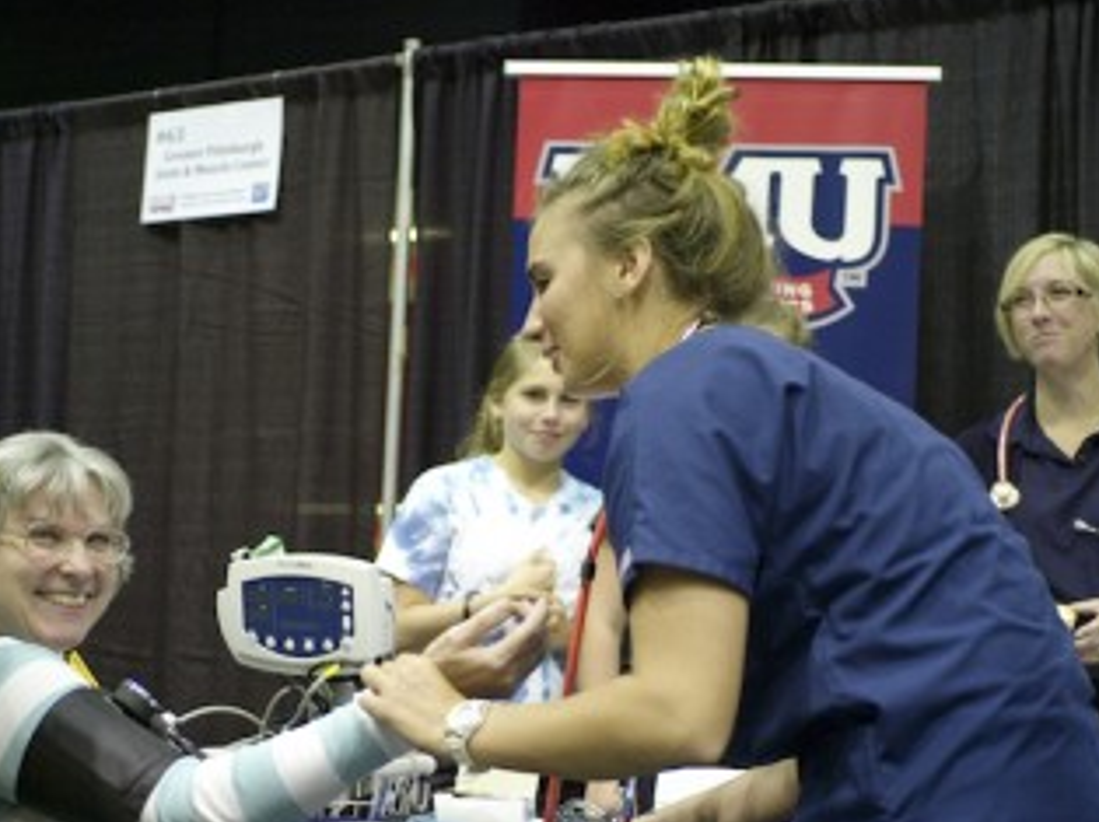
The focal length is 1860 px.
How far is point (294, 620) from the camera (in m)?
2.066
